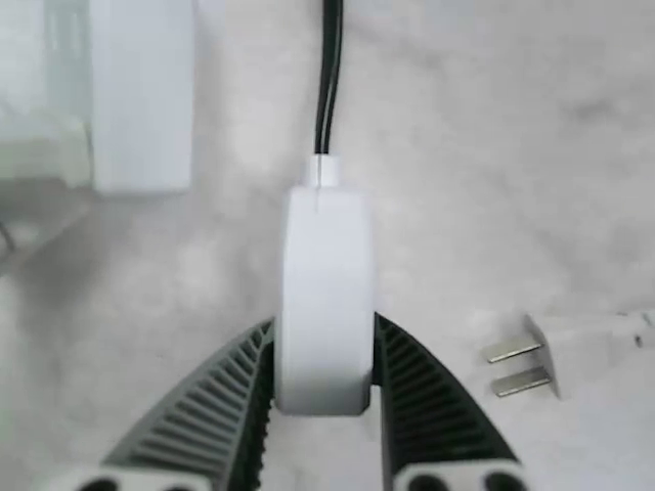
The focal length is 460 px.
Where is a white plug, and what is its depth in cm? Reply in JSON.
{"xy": [325, 277], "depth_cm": 10.2}
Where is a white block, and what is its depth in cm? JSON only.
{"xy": [137, 93], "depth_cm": 9.3}
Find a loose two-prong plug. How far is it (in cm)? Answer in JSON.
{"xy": [583, 353], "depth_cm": 12.6}
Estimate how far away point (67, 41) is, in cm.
11.1
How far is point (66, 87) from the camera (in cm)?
11.5
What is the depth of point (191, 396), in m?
0.09
